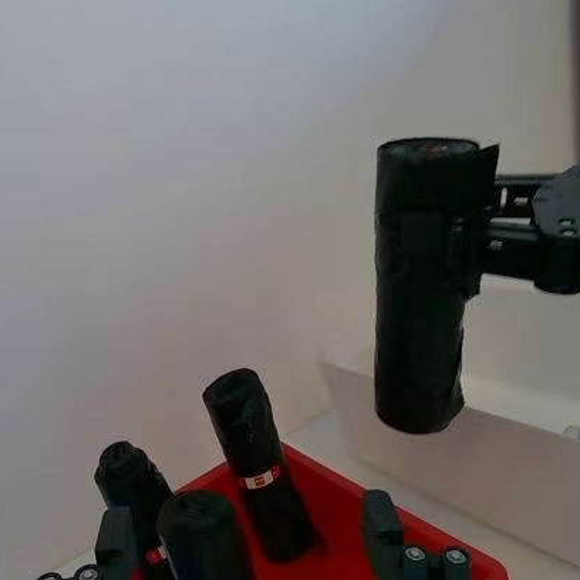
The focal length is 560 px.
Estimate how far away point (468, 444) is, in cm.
39.8
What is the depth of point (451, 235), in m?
0.259
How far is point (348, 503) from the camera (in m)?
0.412
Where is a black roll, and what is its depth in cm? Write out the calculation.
Position in the image: (236, 398)
Edges: (235, 475), (283, 457)
Span in pixels = √((283 - 235)² + (475 - 457)²) = 51 px
True span ≈ 3.8 cm
Depth = focal length · true span / span in pixels = 560 · 3.8 / 51 = 41.7 cm
